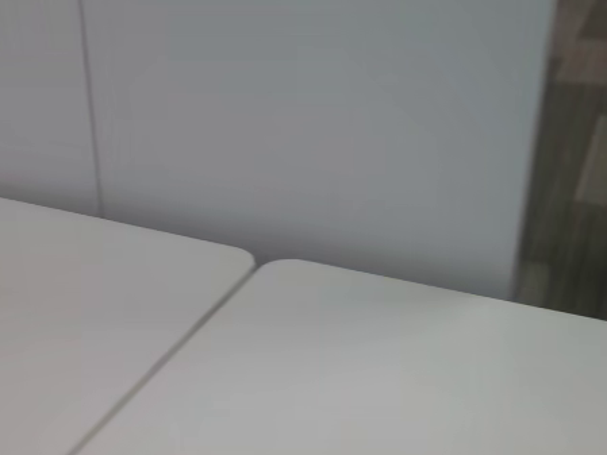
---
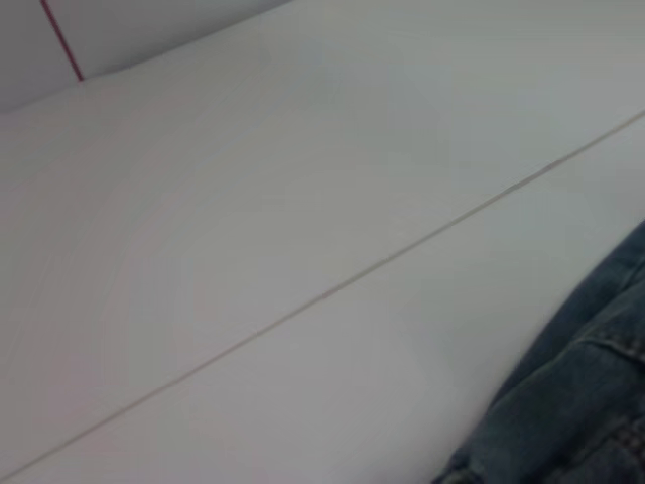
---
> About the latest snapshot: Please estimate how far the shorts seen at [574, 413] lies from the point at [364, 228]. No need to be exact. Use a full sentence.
From the shorts seen at [574, 413] to the point at [364, 228] it is 0.19 m.
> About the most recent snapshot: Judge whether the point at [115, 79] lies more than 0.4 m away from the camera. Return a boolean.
true
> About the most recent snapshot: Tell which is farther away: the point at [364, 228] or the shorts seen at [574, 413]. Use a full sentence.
Between the point at [364, 228] and the shorts seen at [574, 413], the greater distance from the camera belongs to the point at [364, 228].
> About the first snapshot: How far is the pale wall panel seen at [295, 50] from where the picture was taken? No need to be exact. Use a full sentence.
The pale wall panel seen at [295, 50] appears at a camera distance of 0.67 m.
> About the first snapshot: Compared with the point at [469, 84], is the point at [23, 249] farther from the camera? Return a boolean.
true
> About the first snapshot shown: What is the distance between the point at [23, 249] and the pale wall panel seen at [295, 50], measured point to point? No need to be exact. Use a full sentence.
Measured point to point, the point at [23, 249] and the pale wall panel seen at [295, 50] are 0.30 m apart.
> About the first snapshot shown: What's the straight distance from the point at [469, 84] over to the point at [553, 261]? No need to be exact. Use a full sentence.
The estimated distance from the point at [553, 261] to the point at [469, 84] is 1.78 m.
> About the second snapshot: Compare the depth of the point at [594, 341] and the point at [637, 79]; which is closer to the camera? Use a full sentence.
From the camera's viewpoint, the closer of the point at [594, 341] and the point at [637, 79] is the point at [594, 341].
